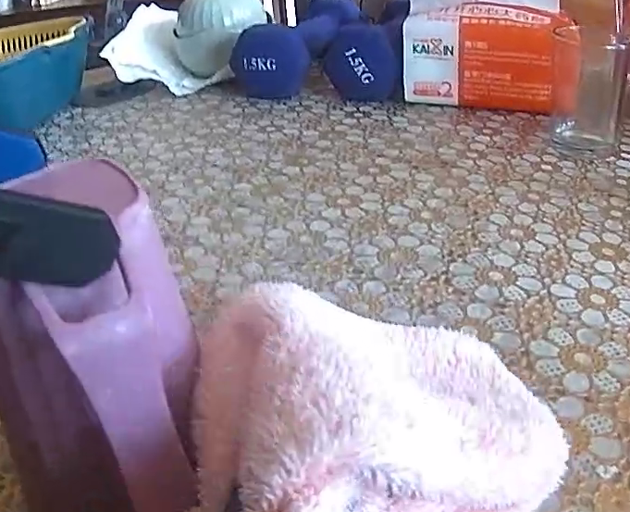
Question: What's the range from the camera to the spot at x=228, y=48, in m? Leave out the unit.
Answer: 0.575

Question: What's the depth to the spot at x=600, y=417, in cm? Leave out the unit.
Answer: 23.1

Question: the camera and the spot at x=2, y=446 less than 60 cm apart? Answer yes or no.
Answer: Yes.

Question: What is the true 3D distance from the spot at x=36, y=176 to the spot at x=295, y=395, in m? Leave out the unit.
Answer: 0.110

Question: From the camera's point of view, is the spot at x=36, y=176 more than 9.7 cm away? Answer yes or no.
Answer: Yes.

